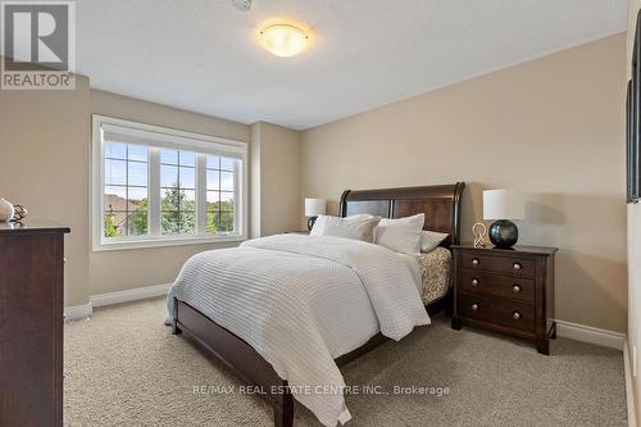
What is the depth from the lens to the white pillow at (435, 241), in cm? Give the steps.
Opposite edges: (421, 235), (448, 235)
Physical span across the line of sight ≈ 27.8 cm
Apparent span = 448 - 421 = 27 px
Focal length ≈ 300 px
Depth = focal length * physical span / apparent span = 300 * 27.8 / 27 = 308.9 cm
